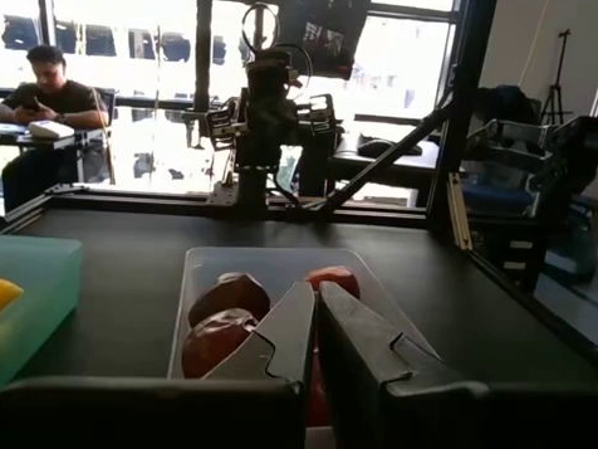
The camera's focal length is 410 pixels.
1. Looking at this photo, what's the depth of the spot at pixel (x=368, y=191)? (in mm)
908
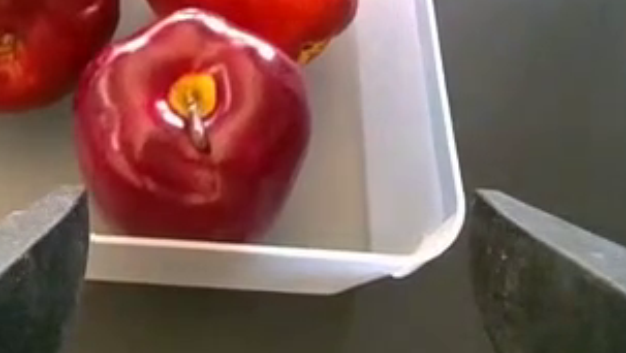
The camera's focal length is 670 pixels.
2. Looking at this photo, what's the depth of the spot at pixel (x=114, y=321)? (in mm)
219
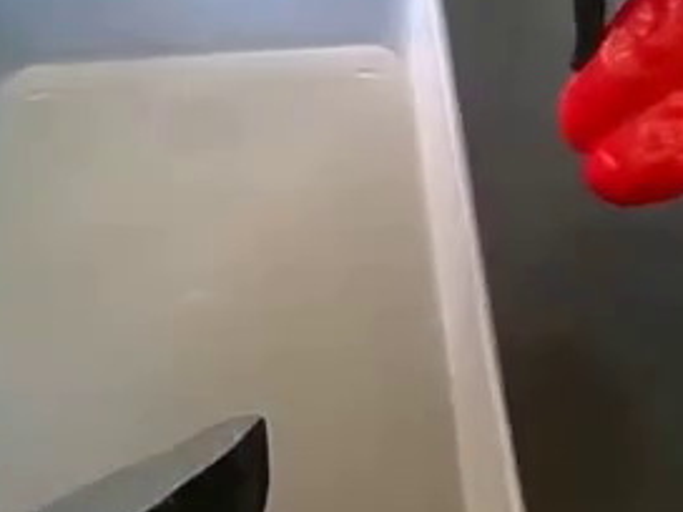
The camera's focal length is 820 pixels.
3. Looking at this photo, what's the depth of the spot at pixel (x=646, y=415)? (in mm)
253
